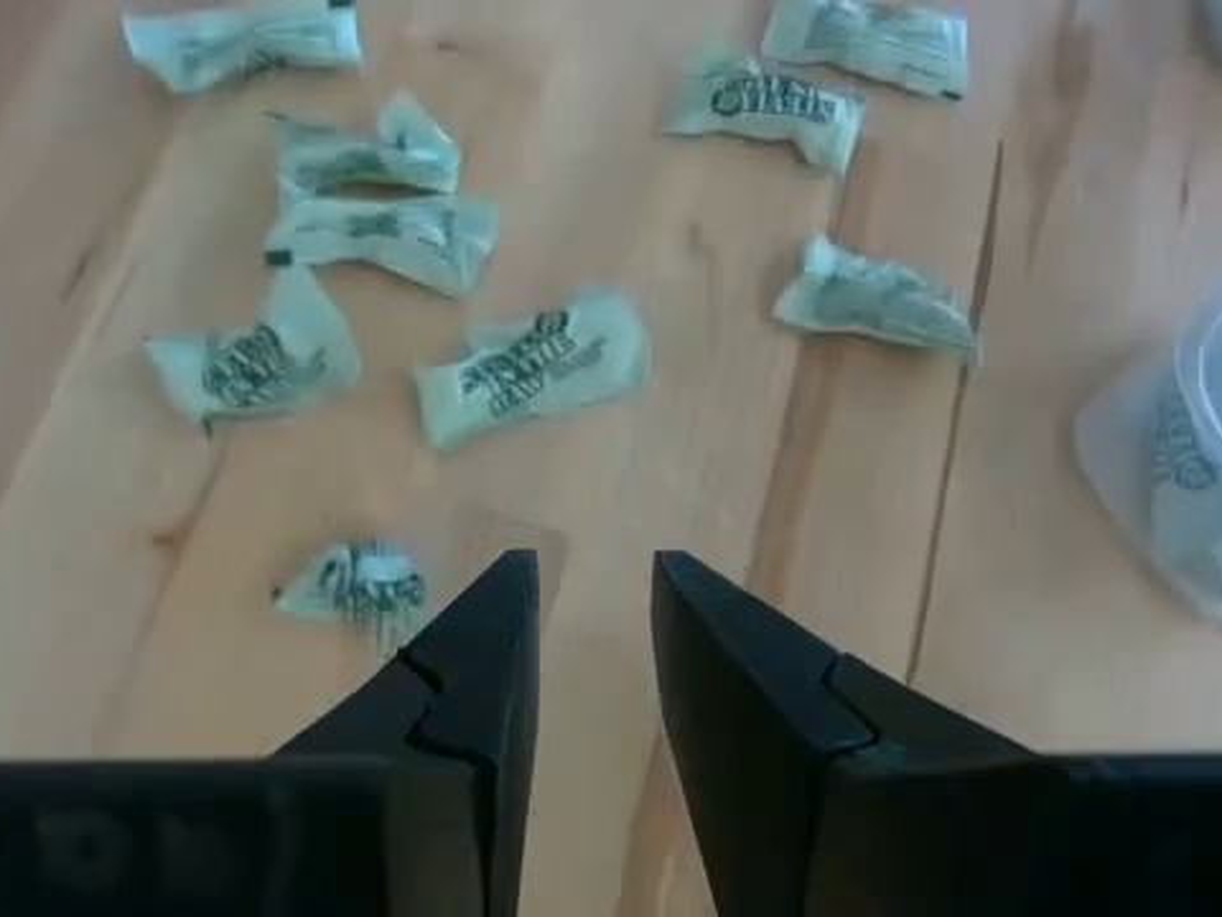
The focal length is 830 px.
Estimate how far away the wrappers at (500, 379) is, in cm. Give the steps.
Real size ~ 6.0 cm
Edges: (421, 408), (644, 329)
Size in pixels = sqrt((644 - 421)**2 + (408 - 329)**2) = 237 px
Distance from the camera = focal length * real size / size in pixels = 830 * 6.0 / 237 = 21.0 cm
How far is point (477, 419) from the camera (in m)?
0.206
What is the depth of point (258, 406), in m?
0.202
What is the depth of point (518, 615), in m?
0.085
